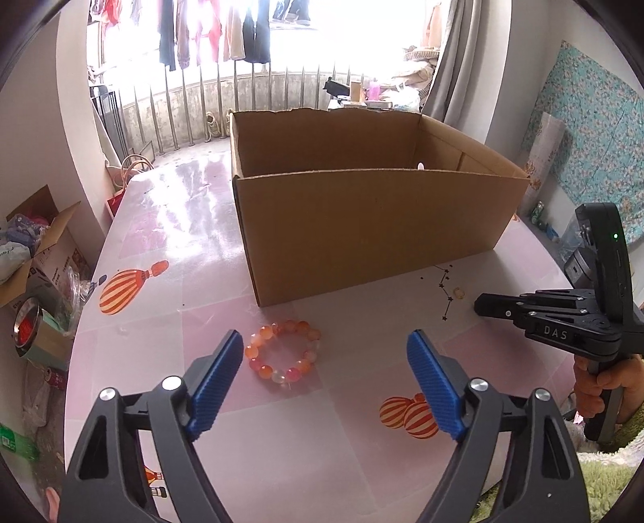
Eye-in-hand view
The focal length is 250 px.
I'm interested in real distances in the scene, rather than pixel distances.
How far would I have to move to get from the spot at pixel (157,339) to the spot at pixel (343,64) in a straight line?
95.7 inches
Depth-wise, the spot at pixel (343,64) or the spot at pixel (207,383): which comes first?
the spot at pixel (207,383)
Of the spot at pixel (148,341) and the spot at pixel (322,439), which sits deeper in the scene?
the spot at pixel (148,341)
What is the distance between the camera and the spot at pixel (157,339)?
6.4 inches
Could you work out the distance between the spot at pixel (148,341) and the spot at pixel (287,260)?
5.3 inches
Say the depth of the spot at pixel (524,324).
5.6 inches
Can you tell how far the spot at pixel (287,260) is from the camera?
6.3 inches
